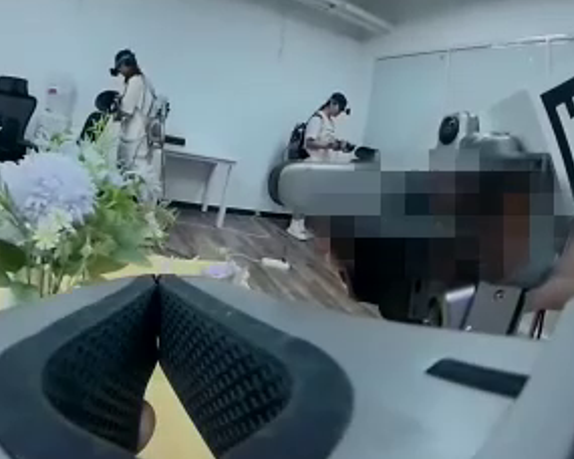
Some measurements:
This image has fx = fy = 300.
Operator: which is deeper the spot at pixel (x=262, y=276) or the spot at pixel (x=335, y=89)
Robot: The spot at pixel (x=335, y=89)
Operator: Is the spot at pixel (x=214, y=23) further away from the camera than the spot at pixel (x=321, y=69)?
Robot: No
Operator: Quick one: depth of the spot at pixel (x=192, y=111)? Use feet. A rough figure will do. Say it as you would aloud.
Robot: Eleven feet
